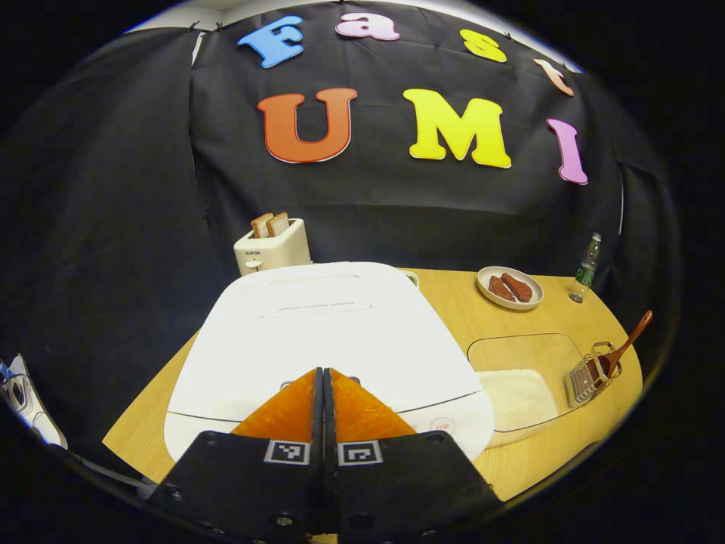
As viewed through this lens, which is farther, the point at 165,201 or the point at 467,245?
the point at 467,245

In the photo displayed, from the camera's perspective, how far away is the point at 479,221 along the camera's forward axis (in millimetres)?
709

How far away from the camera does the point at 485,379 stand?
300 millimetres

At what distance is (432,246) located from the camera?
30.02 inches

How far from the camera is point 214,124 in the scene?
21.45 inches

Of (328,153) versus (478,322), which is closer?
(478,322)

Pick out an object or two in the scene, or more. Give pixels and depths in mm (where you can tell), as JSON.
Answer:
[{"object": "rice cooker", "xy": [334, 332]}, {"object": "pale plate", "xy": [510, 288], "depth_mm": 568}, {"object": "wooden spoon", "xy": [622, 349]}, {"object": "toaster", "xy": [272, 248], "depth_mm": 448}]

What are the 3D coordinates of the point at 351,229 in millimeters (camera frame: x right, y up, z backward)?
(-33, 153, -750)

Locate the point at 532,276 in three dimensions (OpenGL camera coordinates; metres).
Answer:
(0.569, -0.013, -0.658)

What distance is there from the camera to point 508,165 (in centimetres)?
61.6

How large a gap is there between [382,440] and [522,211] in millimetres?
871

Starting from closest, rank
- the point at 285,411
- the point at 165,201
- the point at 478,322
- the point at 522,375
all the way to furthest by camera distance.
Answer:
the point at 285,411, the point at 522,375, the point at 478,322, the point at 165,201

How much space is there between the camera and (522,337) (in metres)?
0.404

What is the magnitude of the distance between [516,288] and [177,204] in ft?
3.413

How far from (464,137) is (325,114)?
0.442 meters

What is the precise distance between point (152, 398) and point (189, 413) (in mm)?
309

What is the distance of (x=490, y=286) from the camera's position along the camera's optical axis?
566 millimetres

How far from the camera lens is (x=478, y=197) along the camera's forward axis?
67.8cm
